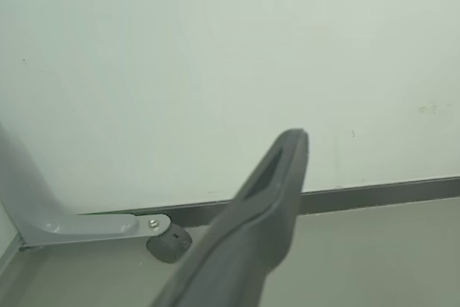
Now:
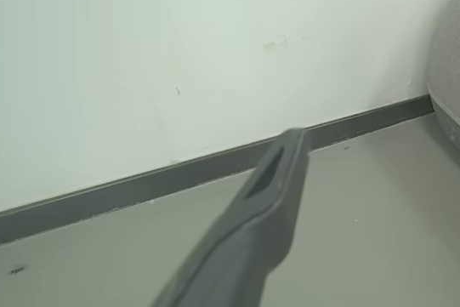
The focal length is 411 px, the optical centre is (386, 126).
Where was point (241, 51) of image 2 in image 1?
[402, 112]
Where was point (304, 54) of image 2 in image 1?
[448, 119]
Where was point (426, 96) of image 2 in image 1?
out of view
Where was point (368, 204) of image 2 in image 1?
out of view
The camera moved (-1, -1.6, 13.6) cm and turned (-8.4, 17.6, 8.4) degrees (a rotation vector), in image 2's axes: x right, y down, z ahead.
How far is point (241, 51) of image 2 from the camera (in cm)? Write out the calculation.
Match in image 1: (402, 112)
Lens distortion: small
Corrected for the turn = (402, 112) rotated by (8.4, -17.6, -8.4) degrees = (265, 56)
Shift in x = 265 - 241 = 24 px
Pixels from centre = 265 - 386 = -121 px
Depth = (focal length · move right - pixels from centre · move ahead) / shift = (411 · (-1) - (-121) · 13.6) / 24 = (-411 - (-1645.6)) / 24 = 1234.6 / 24 = 51.4 cm
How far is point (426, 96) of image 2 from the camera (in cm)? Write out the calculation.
Match in image 1: out of view, so can't triangulate
Depth ≈ 76.9 cm
